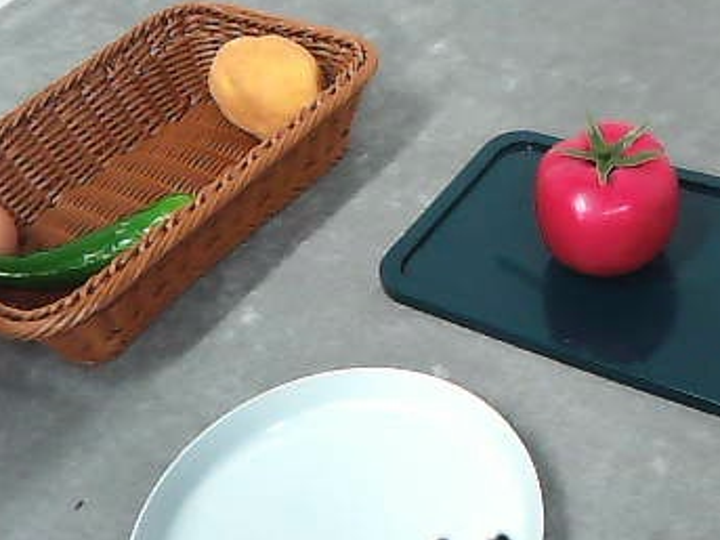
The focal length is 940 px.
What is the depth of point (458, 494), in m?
0.432
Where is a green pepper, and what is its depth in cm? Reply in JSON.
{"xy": [55, 267], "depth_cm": 52.8}
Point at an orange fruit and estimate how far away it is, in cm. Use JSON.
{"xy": [267, 80], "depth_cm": 58.5}
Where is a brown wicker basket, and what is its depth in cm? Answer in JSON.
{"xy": [95, 158], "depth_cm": 63.8}
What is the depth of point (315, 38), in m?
0.618
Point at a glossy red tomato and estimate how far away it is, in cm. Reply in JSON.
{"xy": [607, 202], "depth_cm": 46.6}
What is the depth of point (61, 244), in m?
0.590
